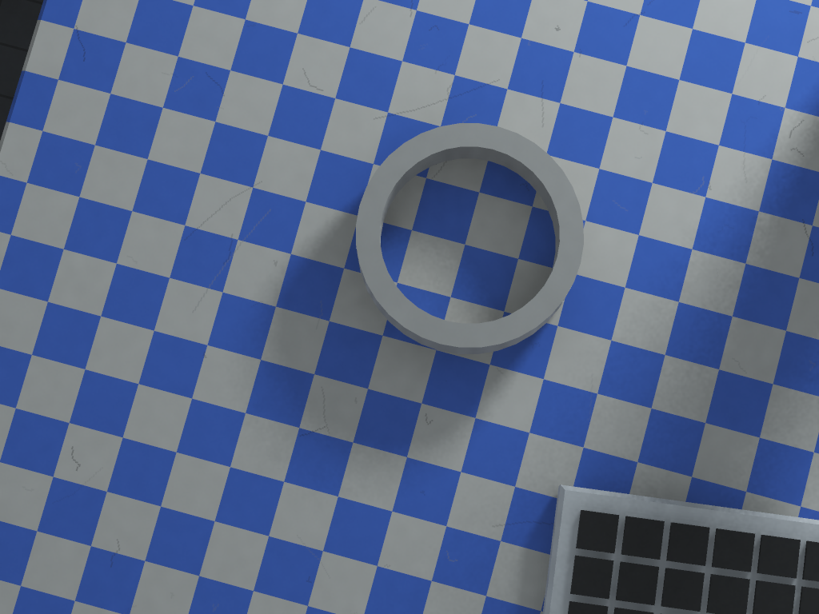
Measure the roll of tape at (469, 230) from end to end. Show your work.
Physical span: about 9.8 cm
Opposite edges: (469, 123), (469, 353)
Span in pixels = 353 - 123 = 230 px
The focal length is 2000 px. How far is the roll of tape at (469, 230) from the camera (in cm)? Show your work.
Depth = focal length * physical span / span in pixels = 2000 * 9.8 / 230 = 85.2 cm
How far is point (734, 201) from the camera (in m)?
0.868
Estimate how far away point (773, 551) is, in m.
0.830
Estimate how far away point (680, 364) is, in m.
0.858
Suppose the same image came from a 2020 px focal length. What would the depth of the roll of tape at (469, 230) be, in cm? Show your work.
Depth = focal length * physical span / span in pixels = 2020 * 9.8 / 230 = 86.1 cm
